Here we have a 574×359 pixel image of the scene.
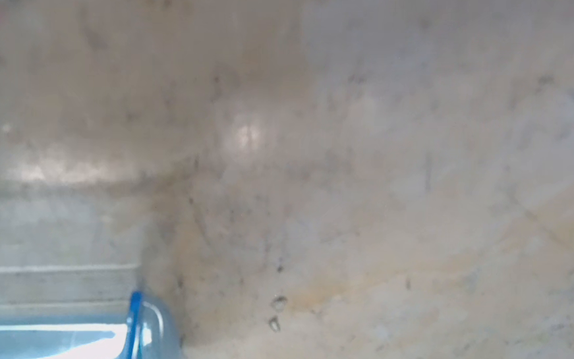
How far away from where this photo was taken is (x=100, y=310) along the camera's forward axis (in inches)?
3.48

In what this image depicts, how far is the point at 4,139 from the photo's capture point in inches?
2.39

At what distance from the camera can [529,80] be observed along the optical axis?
0.244 ft

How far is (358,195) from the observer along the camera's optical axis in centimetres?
8.2

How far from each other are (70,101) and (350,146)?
0.145 feet

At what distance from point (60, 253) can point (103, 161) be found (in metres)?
0.023

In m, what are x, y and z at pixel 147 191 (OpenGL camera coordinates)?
(-0.024, -0.002, -0.072)

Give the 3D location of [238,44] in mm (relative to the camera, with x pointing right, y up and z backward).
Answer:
(-7, 17, -61)

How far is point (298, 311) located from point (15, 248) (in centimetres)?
6.0

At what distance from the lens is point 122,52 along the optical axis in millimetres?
57

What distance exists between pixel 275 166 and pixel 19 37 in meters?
0.042

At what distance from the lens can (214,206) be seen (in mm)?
77

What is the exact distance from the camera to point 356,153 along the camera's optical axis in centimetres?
7.6

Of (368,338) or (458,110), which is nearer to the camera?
(458,110)

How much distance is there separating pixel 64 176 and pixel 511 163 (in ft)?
0.244

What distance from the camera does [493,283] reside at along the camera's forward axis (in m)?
0.104

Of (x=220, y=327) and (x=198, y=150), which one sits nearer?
(x=198, y=150)

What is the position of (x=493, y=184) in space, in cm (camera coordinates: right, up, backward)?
(3.4, -0.1, -8.6)

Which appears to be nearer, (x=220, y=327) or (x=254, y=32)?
(x=254, y=32)

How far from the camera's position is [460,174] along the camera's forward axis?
84mm
